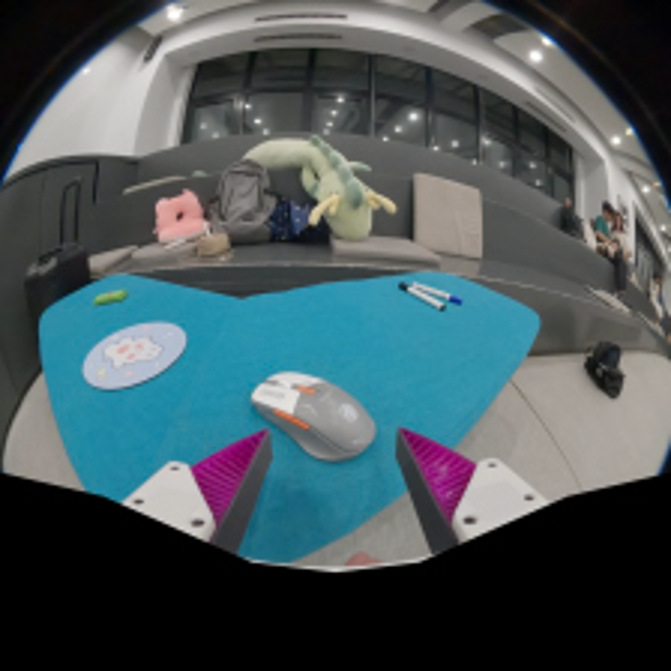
From the viewpoint of this photo, point (522,256) is 59 inches away.
The estimated distance from point (190,351) to point (190,256) is 33 inches.
The camera is separated from point (504,310) by 24 inches.
Point (190,256) sits 38 inches from the camera.
Point (190,351) appears at a camera distance of 13 inches.
The distance separating point (504,310) and point (522,256) is roughly 54 inches.
The camera depth at point (471,160) is 95 inches.
Relative to the camera, point (241,175) sits at a depth of 42 inches.
